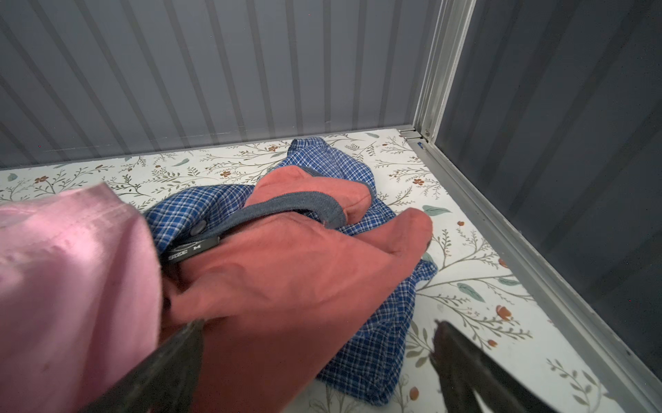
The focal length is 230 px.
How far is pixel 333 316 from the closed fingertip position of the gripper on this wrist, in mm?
54

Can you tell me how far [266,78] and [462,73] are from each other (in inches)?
12.94

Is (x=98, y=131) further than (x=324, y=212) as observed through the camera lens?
Yes

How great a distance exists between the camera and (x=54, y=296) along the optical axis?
0.09 meters

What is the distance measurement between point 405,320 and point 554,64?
0.30 metres

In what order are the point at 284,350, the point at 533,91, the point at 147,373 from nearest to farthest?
the point at 147,373 < the point at 284,350 < the point at 533,91

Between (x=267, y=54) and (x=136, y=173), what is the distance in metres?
0.28

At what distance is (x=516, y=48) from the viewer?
287mm

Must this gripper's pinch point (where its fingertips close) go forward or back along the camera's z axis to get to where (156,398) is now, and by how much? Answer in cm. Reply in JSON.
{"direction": "back", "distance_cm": 2.9}

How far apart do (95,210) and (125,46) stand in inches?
14.76

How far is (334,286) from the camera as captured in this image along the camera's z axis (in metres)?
0.15

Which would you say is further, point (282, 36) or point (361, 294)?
point (282, 36)

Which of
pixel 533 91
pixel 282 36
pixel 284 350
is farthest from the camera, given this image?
pixel 282 36

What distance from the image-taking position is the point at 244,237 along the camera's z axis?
156 mm

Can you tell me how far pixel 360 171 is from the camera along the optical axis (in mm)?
266

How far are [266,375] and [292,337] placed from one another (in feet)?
0.07

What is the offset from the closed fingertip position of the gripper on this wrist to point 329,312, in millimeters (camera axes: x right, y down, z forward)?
(8, 15, 50)

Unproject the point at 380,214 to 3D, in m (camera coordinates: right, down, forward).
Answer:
(0.059, 0.012, 0.222)

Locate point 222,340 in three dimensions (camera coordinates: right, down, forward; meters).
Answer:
(-0.052, 0.071, 0.126)

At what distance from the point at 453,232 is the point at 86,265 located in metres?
0.30

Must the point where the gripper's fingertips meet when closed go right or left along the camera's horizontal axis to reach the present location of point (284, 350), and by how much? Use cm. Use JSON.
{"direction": "left", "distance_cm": 1.9}

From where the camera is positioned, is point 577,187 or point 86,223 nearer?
point 86,223

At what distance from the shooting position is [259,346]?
130 millimetres

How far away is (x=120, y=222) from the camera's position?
115mm

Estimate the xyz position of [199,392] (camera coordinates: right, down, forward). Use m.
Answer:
(-0.060, 0.090, 0.116)

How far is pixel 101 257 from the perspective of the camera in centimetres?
10.1

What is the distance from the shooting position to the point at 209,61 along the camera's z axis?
376 millimetres
